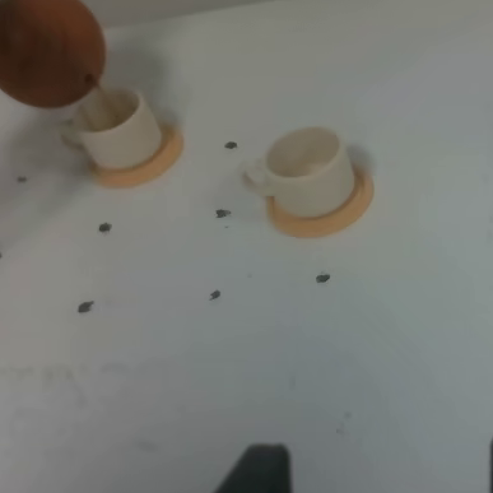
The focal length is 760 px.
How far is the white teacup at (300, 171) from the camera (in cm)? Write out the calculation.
Actual span ≈ 6.1 cm
Endpoints: (276, 140), (333, 211)
Apparent span = √((333 − 276)² + (211 − 140)²) = 91 px
Distance = focal length × actual span ÷ apparent span = 760 × 6.1 ÷ 91 = 50.9 cm
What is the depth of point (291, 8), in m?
0.696
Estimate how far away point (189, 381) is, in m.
0.448
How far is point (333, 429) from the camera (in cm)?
40.6
